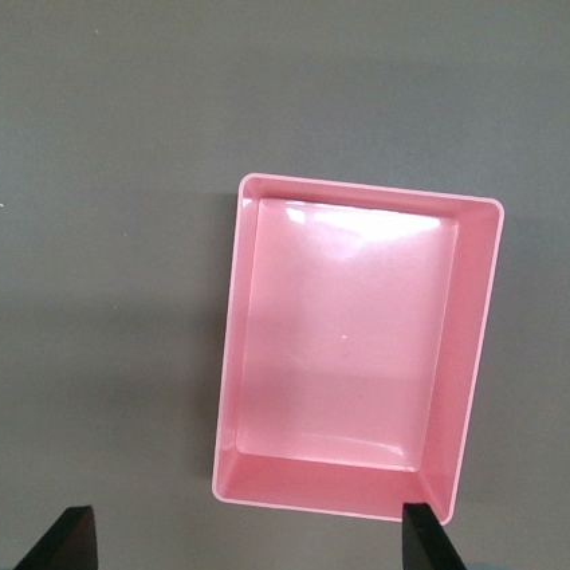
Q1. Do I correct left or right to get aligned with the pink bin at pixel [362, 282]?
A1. right

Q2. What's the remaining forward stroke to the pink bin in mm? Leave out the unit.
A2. 422

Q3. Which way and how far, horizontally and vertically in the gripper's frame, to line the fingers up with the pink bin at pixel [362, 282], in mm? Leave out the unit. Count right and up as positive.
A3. (103, 58)

